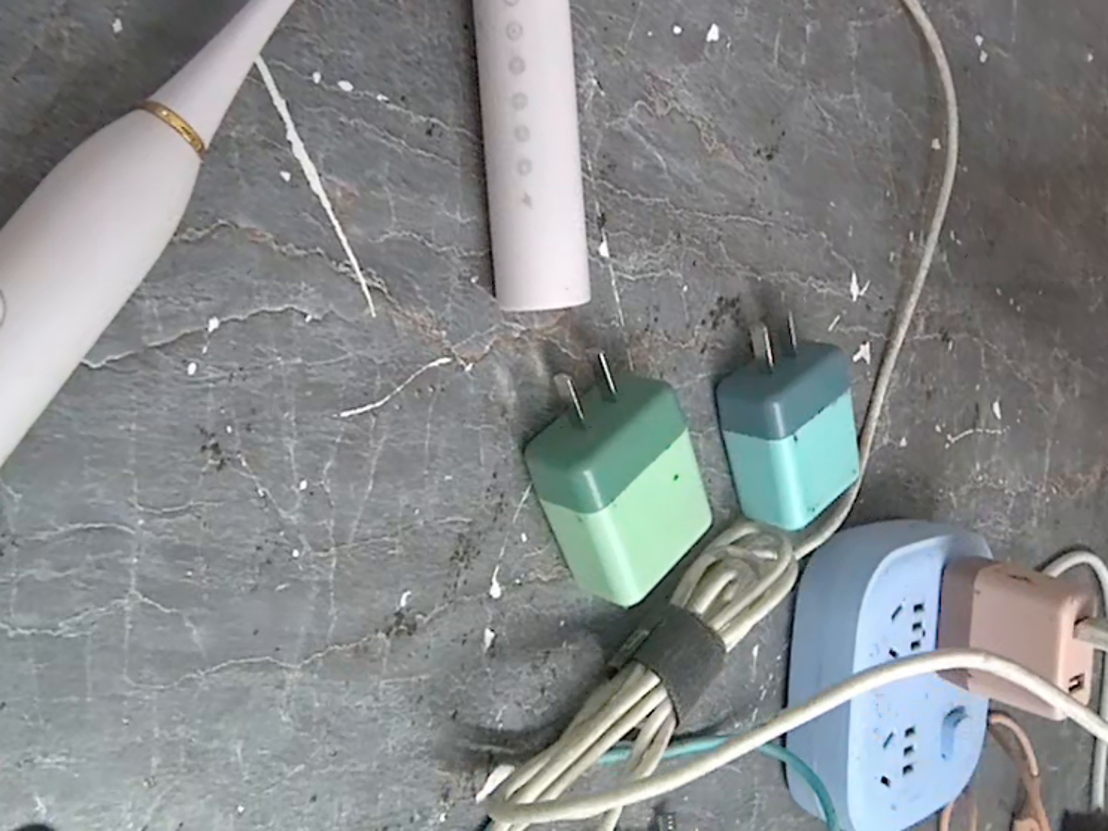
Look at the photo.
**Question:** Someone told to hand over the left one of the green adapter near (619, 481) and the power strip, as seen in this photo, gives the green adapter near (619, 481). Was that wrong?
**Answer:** no

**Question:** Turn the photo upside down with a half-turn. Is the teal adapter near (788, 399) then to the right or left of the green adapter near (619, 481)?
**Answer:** left

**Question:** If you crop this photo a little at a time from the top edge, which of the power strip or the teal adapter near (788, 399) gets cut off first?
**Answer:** the teal adapter

